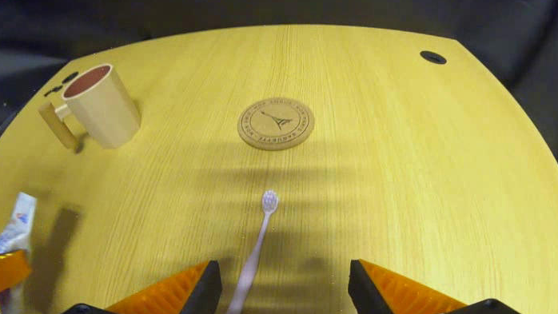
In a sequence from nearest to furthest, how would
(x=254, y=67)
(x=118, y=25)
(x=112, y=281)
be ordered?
(x=112, y=281), (x=254, y=67), (x=118, y=25)

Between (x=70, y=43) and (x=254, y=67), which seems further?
(x=70, y=43)

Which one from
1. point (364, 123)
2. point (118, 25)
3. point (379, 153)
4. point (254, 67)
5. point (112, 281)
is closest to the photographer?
point (112, 281)

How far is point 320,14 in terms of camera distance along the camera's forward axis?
0.460 metres

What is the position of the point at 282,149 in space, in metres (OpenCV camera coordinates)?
(0.004, -0.010, 0.279)

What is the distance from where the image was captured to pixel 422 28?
45.5cm

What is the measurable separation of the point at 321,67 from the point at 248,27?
24.1 cm

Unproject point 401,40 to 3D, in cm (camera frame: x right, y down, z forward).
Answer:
(26.1, -28.0, 44.9)

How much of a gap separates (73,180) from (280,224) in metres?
0.279

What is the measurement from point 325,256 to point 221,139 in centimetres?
18.6

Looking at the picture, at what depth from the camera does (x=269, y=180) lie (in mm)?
254

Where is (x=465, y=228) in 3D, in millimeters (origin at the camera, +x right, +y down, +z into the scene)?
(185, 80, 196)

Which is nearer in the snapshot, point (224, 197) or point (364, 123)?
point (224, 197)

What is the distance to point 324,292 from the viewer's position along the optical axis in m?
0.178

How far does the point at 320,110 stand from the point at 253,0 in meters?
0.331

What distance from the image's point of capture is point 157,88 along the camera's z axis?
377mm

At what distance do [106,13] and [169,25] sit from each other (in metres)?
0.168

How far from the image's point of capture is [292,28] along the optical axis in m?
0.486

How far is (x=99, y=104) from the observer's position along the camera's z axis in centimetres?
23.4

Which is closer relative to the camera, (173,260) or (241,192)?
(173,260)

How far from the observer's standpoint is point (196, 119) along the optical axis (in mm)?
321

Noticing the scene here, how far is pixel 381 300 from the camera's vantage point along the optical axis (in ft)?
0.309

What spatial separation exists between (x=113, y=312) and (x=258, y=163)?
21.2 cm
